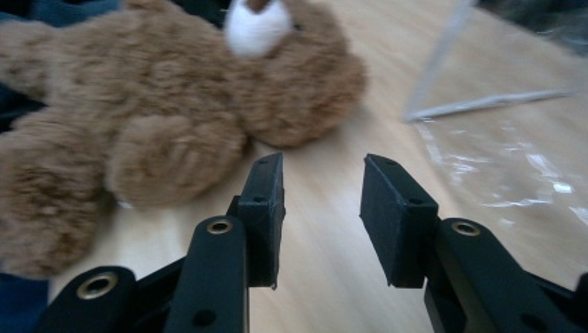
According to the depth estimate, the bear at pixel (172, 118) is 19.8 cm from the camera.
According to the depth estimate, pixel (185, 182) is 19.6 cm from the camera.
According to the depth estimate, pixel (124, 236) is 23.3 cm from the camera.
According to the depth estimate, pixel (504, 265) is 5.7 cm from the camera.
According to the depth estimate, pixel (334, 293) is 20.3 cm from the camera.
